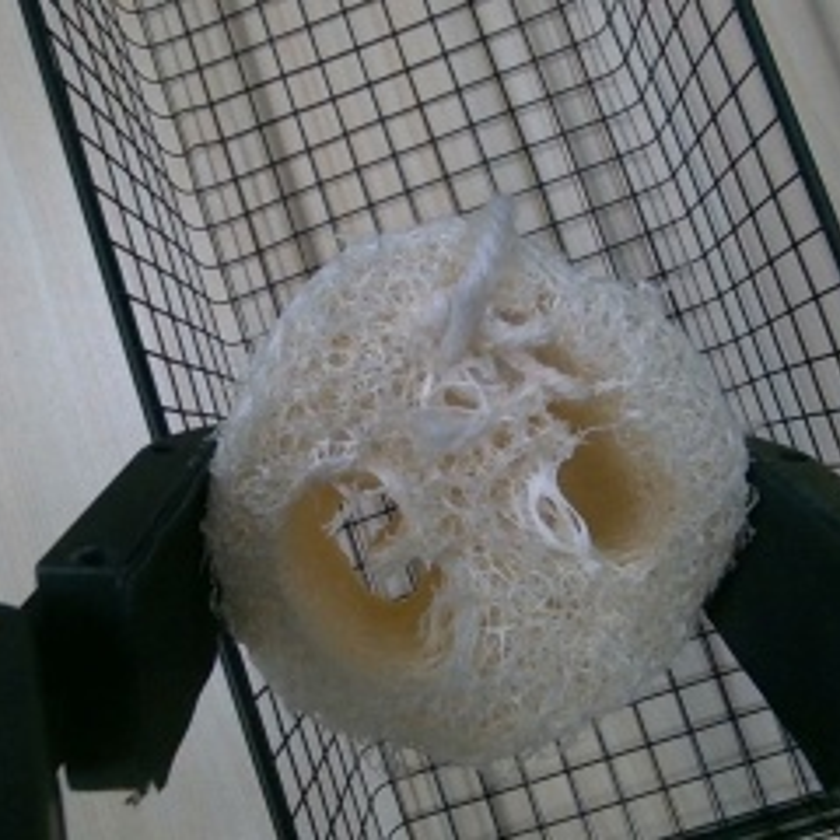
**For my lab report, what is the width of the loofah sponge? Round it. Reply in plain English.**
Just about 5 centimetres.

